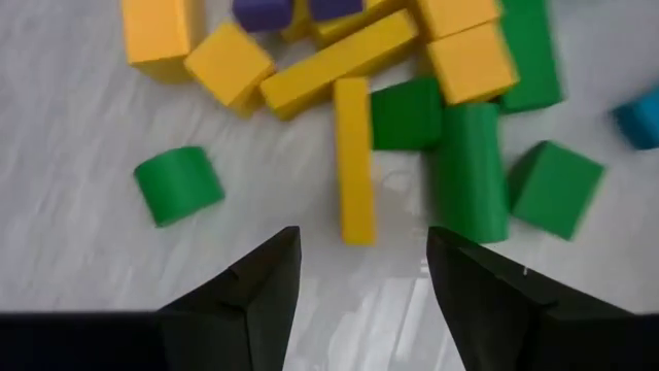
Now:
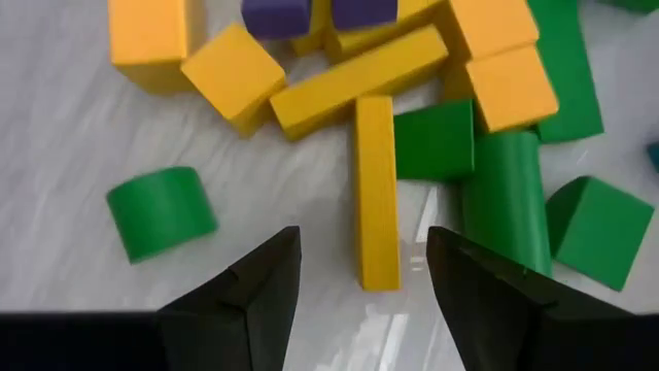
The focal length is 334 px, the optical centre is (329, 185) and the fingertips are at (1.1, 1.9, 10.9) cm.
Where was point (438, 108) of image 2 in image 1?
[408, 85]
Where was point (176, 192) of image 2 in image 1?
[189, 169]
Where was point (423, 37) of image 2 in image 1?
[391, 22]
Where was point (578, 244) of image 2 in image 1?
[533, 202]
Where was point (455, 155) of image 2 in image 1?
[421, 127]
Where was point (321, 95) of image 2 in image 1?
[305, 79]
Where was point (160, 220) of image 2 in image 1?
[177, 192]
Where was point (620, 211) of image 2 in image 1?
[572, 171]
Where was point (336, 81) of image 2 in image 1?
[316, 66]
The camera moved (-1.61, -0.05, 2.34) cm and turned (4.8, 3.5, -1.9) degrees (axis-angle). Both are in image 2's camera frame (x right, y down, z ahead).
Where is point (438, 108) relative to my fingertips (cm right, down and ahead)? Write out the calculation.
Same point in image 1: (408, 85)
Lens distortion: small
Corrected for the turn = (408, 85) rotated by (-4.8, -3.5, 1.9) degrees = (388, 118)
Parallax in x = 388 - 438 = -50 px
Pixels from centre = 388 - 329 = 59 px
Depth = (focal length * move right - pixels from centre * move ahead) / parallax = (334 * (-1.61) - 59 * 2.34) / (-50) = (-537.74 - 138.06) / (-50) = -675.8 / (-50) = 13.5 cm
Right of the camera = (x - centre x) * depth / focal length = (438 - 329) * 13.5 / 334 = 4.4 cm
Down from the camera = (y - centre y) * depth / focal length = (108 - 185) * 13.5 / 334 = -3.1 cm
Offset = (right, down, depth) - fingertips = (4.4, -3.1, 13.5) - (1.1, 1.9, 10.9) = (3.3, -5.0, 2.6) cm
Would closing now pinch that exact spot? no
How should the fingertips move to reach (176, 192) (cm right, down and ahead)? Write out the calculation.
Same point in image 1: (189, 169)
Lens distortion: small
Corrected for the turn = (189, 169) rotated by (-4.8, -3.5, 1.9) degrees = (165, 192)
Parallax in x = 165 - 176 = -11 px
Pixels from centre = 165 - 329 = -164 px
Depth = (focal length * move right - pixels from centre * move ahead) / parallax = (334 * (-1.61) - (-164) * 2.34) / (-11) = (-537.74 - (-383.76)) / (-11) = -153.98 / (-11) = 14.0 cm
Right of the camera = (x - centre x) * depth / focal length = (176 - 329) * 14.0 / 334 = -6.4 cm
Down from the camera = (y - centre y) * depth / focal length = (192 - 185) * 14.0 / 334 = 0.3 cm
Offset = (right, down, depth) - fingertips = (-6.4, 0.3, 14.0) - (1.1, 1.9, 10.9) = (-7.5, -1.6, 3.1) cm
Would closing now pinch that exact spot? no
